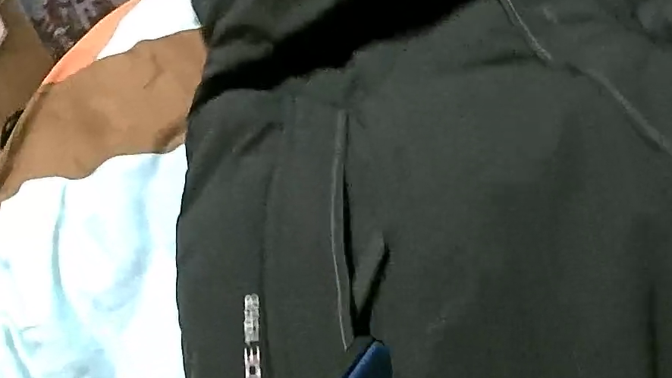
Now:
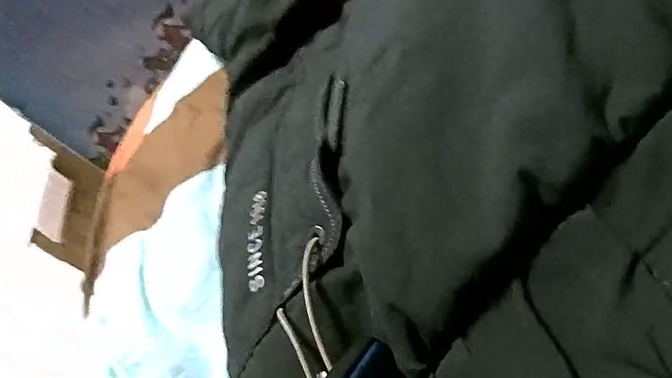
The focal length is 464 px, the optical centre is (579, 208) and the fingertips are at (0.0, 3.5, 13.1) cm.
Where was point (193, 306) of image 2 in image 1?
[106, 303]
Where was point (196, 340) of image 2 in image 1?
[105, 342]
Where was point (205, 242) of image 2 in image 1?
[132, 238]
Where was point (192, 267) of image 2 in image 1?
[113, 259]
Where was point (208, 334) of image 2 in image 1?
[118, 340]
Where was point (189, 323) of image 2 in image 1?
[100, 321]
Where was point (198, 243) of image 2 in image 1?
[124, 235]
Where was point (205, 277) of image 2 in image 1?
[126, 279]
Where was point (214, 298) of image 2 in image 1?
[133, 304]
